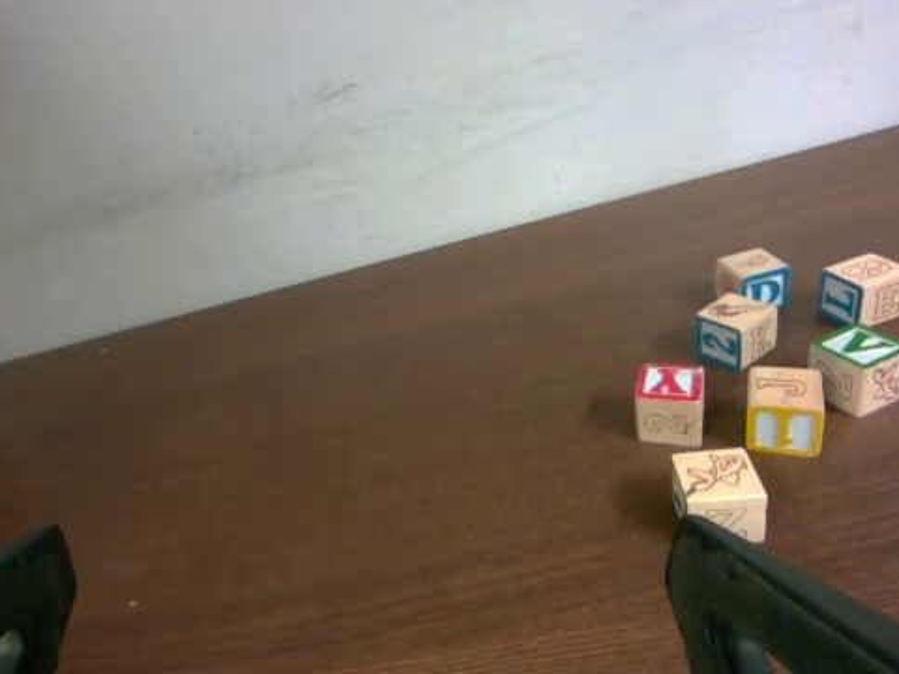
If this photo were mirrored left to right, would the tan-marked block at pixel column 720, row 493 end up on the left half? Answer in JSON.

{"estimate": "yes"}

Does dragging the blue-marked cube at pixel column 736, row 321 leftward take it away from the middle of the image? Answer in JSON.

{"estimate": "no"}

